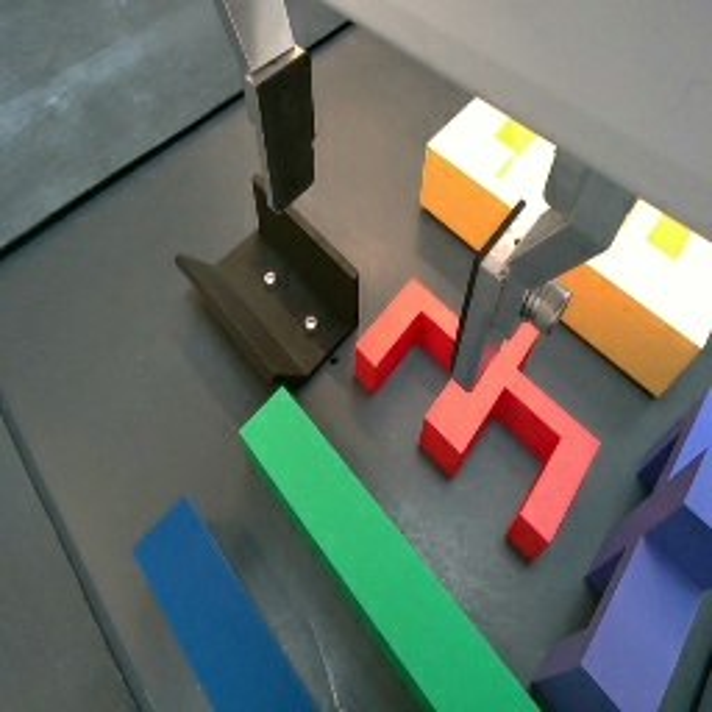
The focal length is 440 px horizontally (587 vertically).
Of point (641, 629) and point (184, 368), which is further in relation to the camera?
point (184, 368)

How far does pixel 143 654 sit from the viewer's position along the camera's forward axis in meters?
0.26

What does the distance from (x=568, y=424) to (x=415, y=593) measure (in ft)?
0.44

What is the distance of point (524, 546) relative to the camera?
27.4 cm

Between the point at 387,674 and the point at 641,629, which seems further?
the point at 387,674

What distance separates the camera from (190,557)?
0.24 metres

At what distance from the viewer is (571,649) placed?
8.57 inches

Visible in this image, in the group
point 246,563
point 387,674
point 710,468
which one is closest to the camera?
point 710,468

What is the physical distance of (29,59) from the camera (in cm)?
50.4

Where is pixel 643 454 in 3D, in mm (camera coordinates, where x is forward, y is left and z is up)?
(308, -212, -53)

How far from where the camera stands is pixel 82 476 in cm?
30.1

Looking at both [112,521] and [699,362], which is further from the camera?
[699,362]

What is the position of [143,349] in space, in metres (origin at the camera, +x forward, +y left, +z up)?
(0.346, 0.164, 0.004)

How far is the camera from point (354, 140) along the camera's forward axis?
0.46 meters

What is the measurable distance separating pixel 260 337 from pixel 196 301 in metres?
0.08

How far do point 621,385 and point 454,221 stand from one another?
16.8 centimetres

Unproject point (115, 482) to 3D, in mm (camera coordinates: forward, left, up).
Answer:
(300, 162, -66)

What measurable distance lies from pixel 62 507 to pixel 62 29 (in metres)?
0.48

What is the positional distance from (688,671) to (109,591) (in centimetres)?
34.9

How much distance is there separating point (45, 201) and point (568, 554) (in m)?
0.49

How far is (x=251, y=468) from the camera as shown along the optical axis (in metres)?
0.30

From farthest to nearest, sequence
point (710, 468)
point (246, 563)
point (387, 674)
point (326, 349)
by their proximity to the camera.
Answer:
point (326, 349) → point (246, 563) → point (387, 674) → point (710, 468)

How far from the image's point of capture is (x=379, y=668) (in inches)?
9.91
